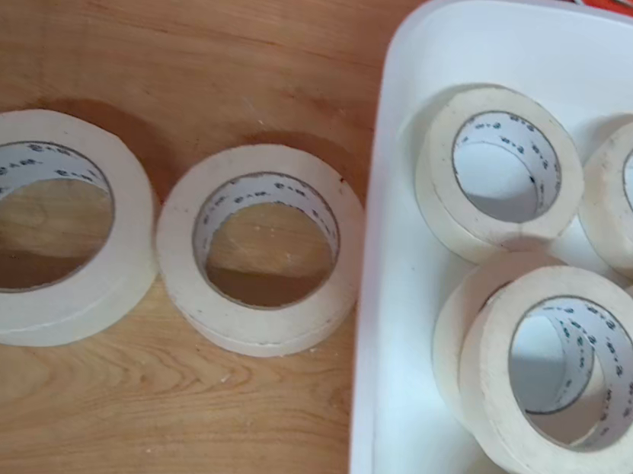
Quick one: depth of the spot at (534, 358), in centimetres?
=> Close to 31.7 cm.
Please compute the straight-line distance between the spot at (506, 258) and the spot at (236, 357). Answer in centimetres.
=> Close to 17.4 cm.
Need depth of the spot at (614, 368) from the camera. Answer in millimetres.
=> It's roughly 267 mm from the lens.
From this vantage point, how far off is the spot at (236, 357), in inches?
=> Its depth is about 12.6 in.
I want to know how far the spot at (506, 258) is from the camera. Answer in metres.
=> 0.308 m or so.
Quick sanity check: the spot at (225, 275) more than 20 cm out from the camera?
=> yes
